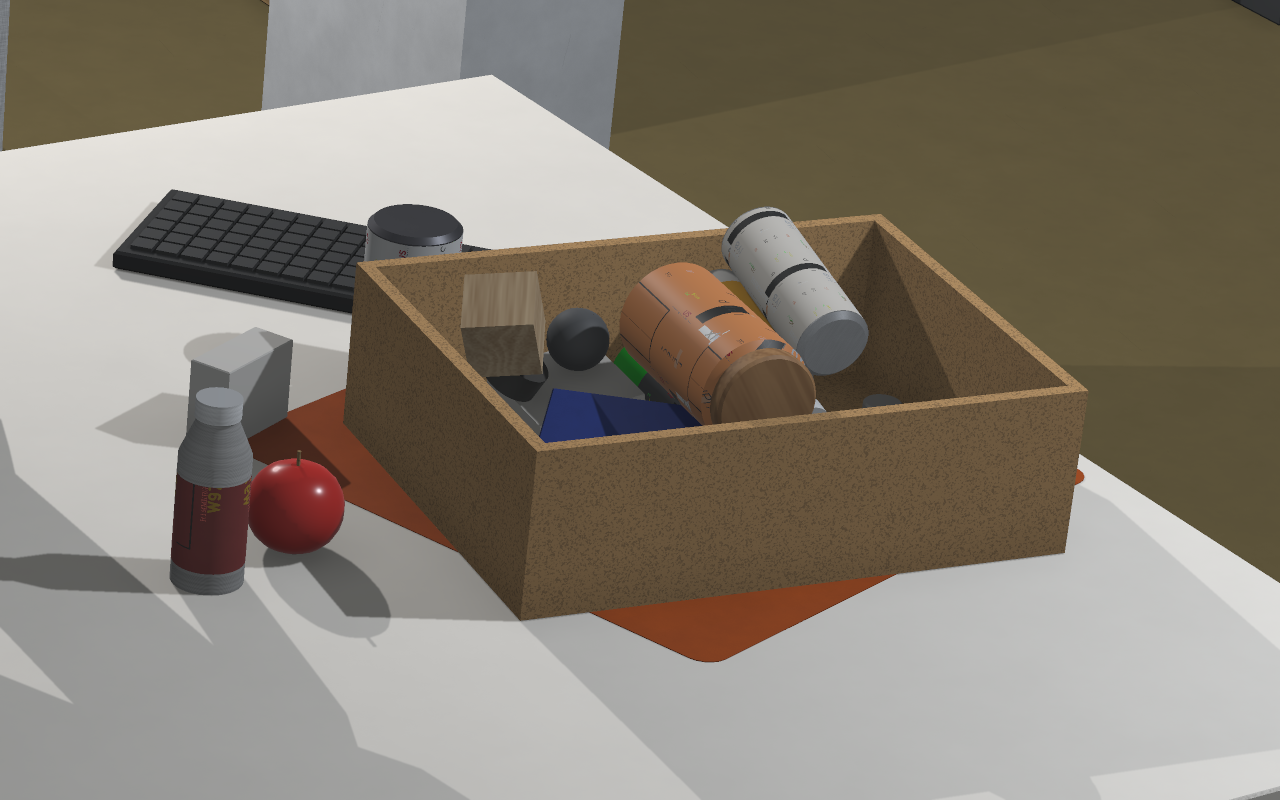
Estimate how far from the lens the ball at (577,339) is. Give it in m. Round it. As far as I can tell, the ball at (577,339) is 3.6 metres from the camera.
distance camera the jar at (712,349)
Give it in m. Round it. From the viewpoint of this photo, the jar at (712,349) is 3.5 metres away.
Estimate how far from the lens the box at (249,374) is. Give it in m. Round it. In this image, the depth of the box at (249,374) is roughly 3.6 metres.
